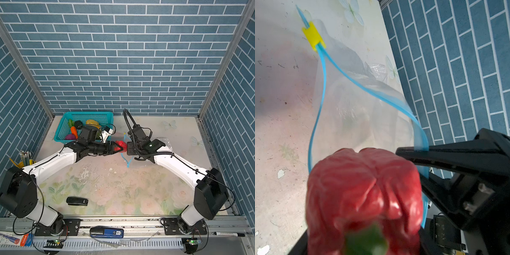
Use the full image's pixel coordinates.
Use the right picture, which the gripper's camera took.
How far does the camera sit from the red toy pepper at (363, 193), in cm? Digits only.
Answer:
5.9
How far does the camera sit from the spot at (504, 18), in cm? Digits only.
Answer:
51.4
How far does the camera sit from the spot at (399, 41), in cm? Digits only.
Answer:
67.6
